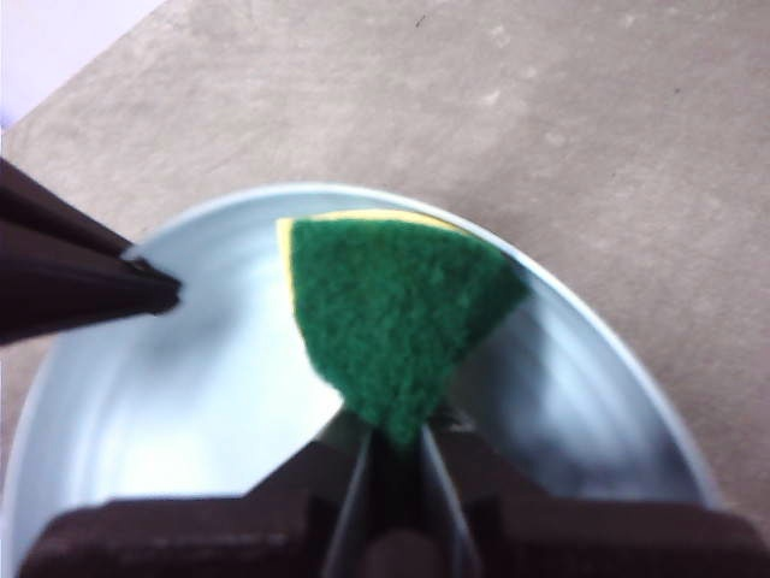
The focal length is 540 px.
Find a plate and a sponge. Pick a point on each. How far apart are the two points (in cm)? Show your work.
Plate: at (190, 400), depth ≈ 17.9 cm
Sponge: at (397, 292), depth ≈ 10.9 cm
Offset across the image ≈ 7.7 cm
Depth offset = 17.9 − 10.9 = 7.0 cm
Distance = √(offset across the image² + depth offset²) = √(7.7² + 7.0²) = 10.4 cm
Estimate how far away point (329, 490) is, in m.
0.081
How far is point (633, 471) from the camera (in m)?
0.143
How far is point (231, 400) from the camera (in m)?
0.181
